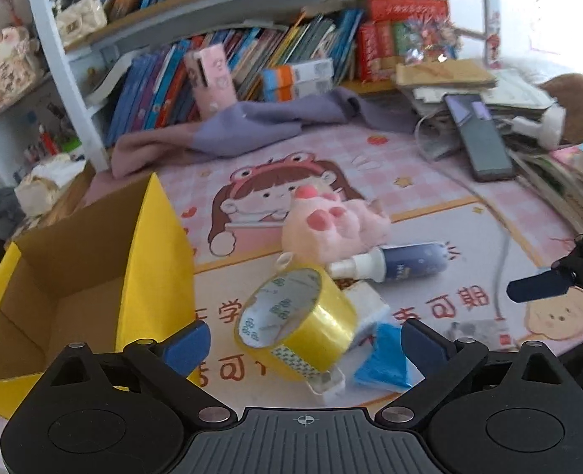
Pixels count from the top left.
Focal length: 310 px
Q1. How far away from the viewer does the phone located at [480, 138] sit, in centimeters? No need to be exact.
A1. Roughly 39 cm from the viewpoint.

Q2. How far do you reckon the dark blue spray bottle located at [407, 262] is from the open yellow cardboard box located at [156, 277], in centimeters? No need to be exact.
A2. I get 22 cm.

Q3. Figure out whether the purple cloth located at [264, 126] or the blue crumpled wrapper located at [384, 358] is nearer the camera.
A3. It's the blue crumpled wrapper.

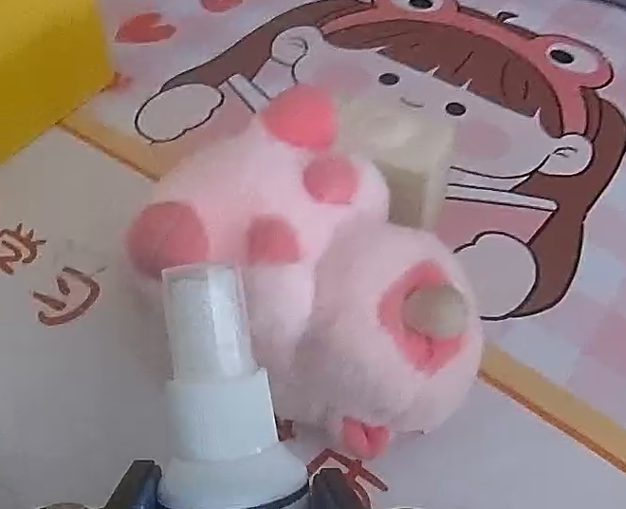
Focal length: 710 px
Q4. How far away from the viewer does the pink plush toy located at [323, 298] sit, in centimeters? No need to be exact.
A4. Roughly 17 cm from the viewpoint.

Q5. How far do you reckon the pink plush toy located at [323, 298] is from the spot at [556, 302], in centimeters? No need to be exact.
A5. I get 12 cm.

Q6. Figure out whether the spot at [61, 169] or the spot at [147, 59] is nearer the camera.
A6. It's the spot at [61, 169].

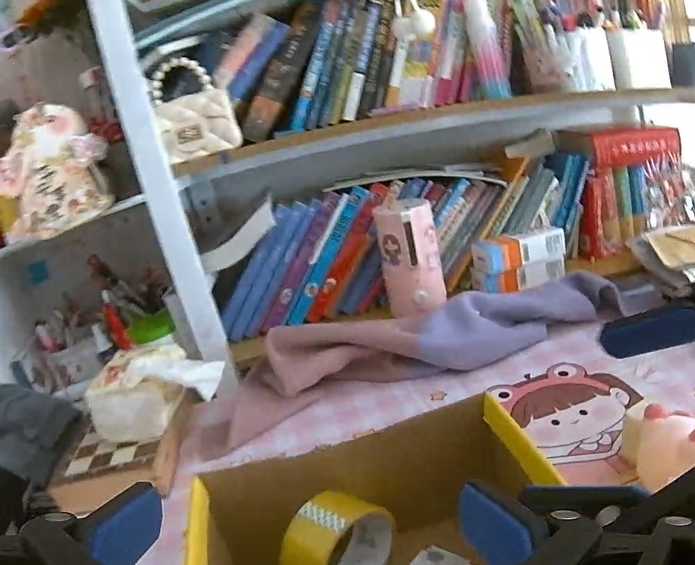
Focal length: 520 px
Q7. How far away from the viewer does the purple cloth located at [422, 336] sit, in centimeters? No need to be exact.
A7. Roughly 63 cm from the viewpoint.

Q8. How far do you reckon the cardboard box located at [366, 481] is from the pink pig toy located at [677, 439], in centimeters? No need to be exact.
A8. I get 26 cm.

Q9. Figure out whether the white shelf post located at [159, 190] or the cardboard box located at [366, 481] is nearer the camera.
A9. It's the cardboard box.

